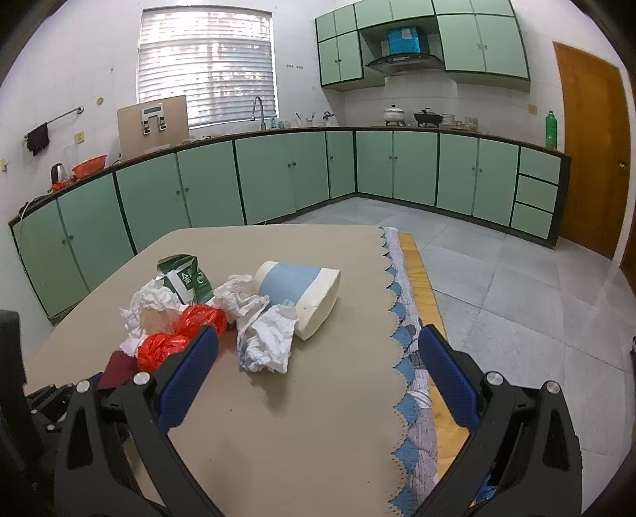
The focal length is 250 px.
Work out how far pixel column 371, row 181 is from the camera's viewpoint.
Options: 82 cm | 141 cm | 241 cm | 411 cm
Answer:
241 cm
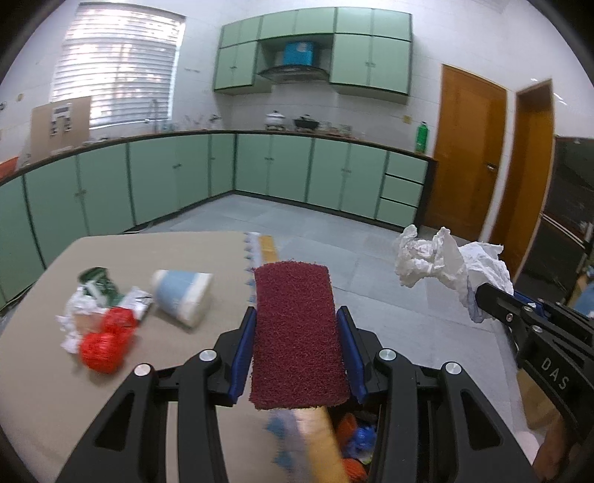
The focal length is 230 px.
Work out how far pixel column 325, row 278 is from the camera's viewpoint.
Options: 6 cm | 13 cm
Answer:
13 cm
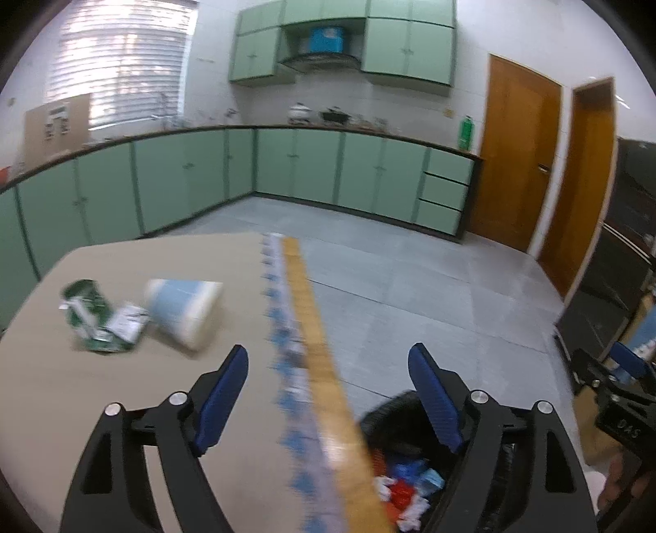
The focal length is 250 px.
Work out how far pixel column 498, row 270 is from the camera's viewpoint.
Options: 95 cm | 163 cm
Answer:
163 cm
